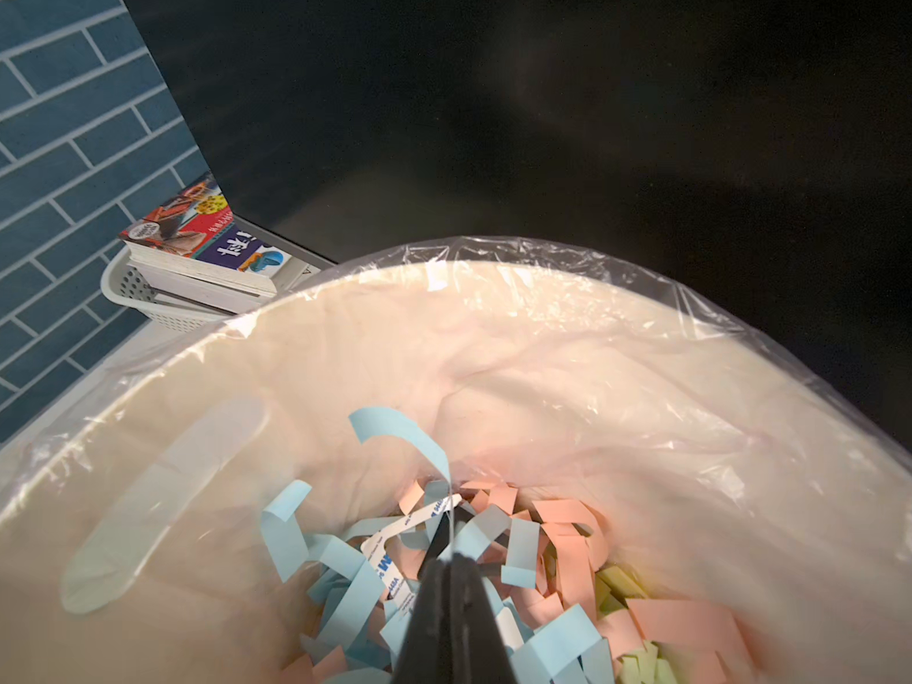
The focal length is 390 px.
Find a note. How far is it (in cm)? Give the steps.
Location: (518, 571)
Edge pixels: (518, 585), (522, 520)
Apparent span = √((522 − 518)² + (585 − 520)²) = 65 px
Real span ≈ 4.2 cm
Depth = focal length × real span ÷ apparent span = 390 × 4.2 ÷ 65 = 25.2 cm
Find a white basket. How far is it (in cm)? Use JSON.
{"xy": [126, 290], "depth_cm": 52.8}
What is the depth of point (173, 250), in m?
0.490
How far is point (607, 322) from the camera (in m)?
0.148
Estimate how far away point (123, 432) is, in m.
0.136
